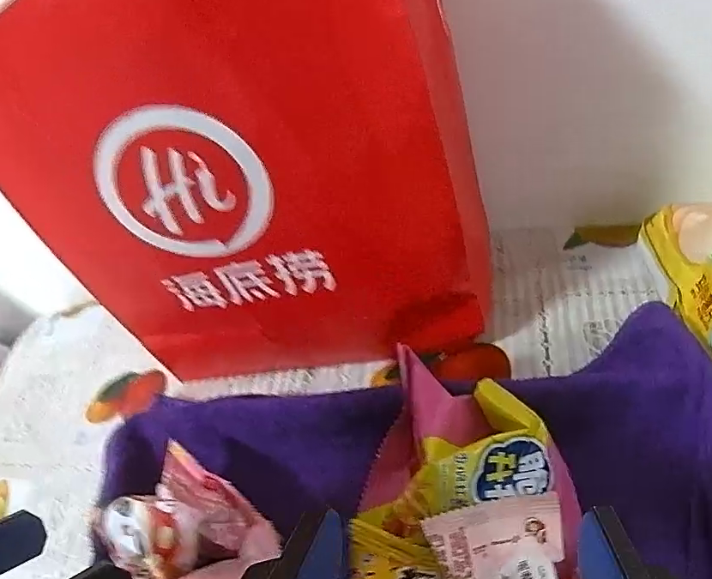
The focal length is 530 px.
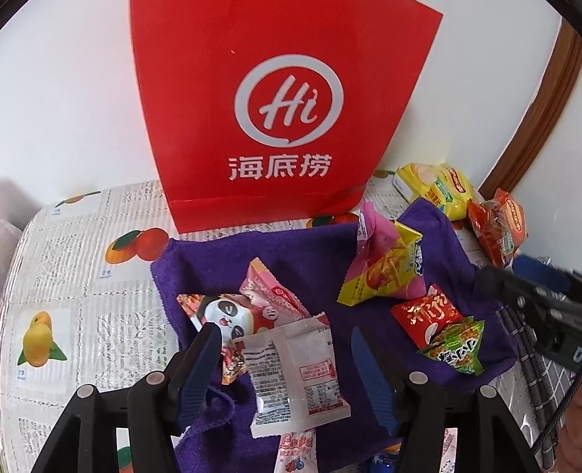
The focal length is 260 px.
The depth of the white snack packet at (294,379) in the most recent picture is 142 mm.
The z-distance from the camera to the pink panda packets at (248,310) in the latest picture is 167 mm.
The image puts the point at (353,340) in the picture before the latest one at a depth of 297 mm.
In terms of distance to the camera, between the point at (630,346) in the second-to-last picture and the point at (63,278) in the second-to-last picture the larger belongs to the point at (63,278) in the second-to-last picture.
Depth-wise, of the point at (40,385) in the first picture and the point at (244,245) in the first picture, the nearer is the point at (244,245) in the first picture.
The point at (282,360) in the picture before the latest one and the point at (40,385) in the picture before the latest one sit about 279 mm from each other.
